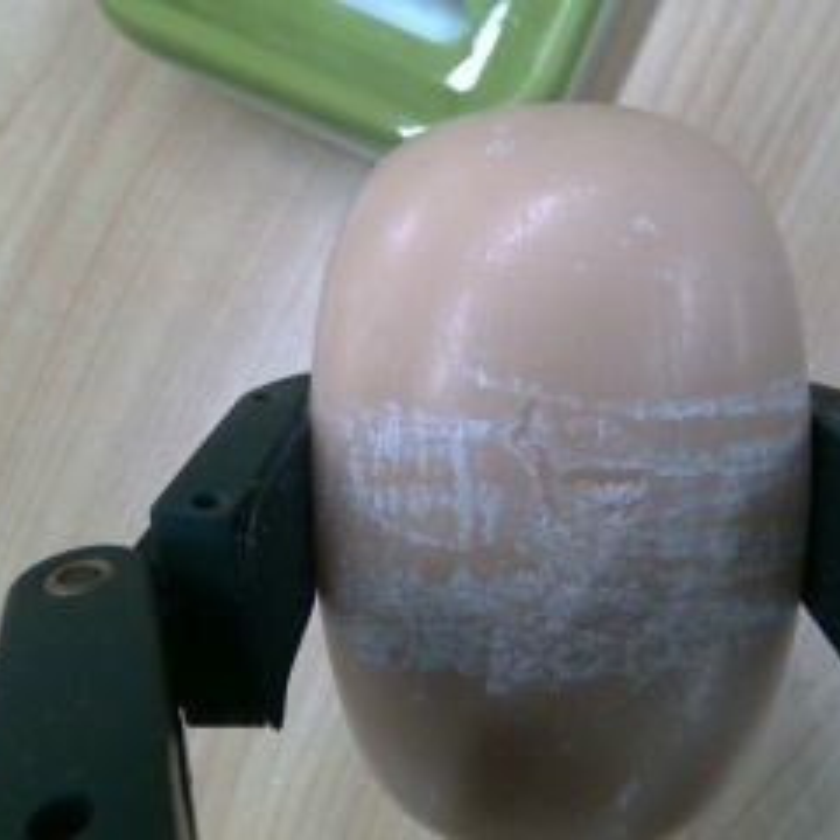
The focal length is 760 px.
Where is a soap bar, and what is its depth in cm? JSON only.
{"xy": [558, 407], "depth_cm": 6.5}
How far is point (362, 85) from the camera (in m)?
0.128
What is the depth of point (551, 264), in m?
0.066
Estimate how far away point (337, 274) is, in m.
0.074
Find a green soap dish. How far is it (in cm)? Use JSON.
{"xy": [372, 64], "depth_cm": 12.8}
